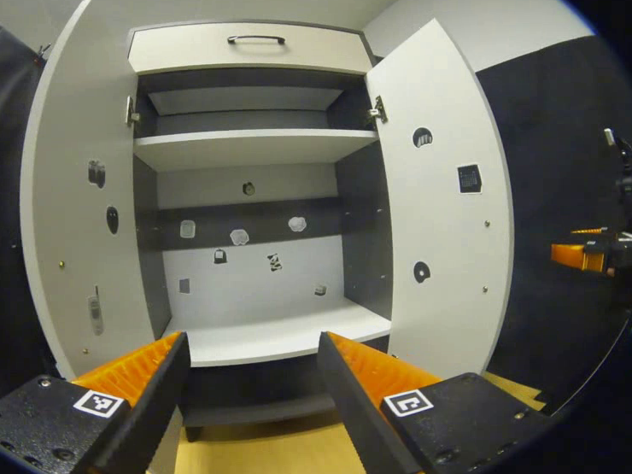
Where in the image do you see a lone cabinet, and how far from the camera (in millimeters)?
[256,204], 672 millimeters

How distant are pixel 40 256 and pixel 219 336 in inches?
18.26

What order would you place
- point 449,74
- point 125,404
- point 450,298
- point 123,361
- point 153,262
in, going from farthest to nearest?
point 153,262
point 450,298
point 449,74
point 123,361
point 125,404

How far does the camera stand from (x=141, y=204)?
1.426 ft

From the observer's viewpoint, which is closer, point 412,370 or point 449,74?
point 412,370

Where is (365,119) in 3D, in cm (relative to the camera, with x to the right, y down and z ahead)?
(11.8, -27.6, 53.0)

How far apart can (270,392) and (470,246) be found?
54.0 centimetres

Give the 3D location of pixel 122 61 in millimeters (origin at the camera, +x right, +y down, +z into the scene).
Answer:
(-273, -302, 250)

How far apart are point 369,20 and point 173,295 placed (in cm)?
243.7

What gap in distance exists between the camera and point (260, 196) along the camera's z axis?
2.210ft

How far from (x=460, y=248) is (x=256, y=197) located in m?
0.498

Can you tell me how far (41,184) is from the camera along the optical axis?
121 mm

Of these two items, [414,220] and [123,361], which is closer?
[123,361]

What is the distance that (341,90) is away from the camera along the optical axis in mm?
558

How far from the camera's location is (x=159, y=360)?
4.10 inches

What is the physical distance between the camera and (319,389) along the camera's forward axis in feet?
1.815

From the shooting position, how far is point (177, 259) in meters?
0.601

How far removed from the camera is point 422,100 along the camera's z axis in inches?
14.38
